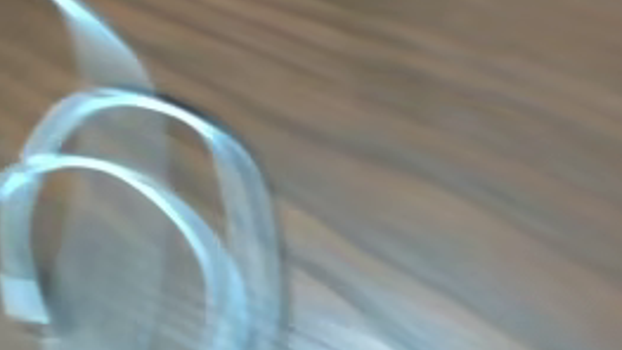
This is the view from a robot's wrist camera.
What depth would a depth sensor at the camera report for the spot at (x=535, y=256) (cm)?
19.8 cm.
What's the range from the camera to the spot at (x=275, y=43) (cm)?
22.7 cm.
I'd like the distance from the camera to the spot at (x=571, y=140). Use cm.
19.6 cm.
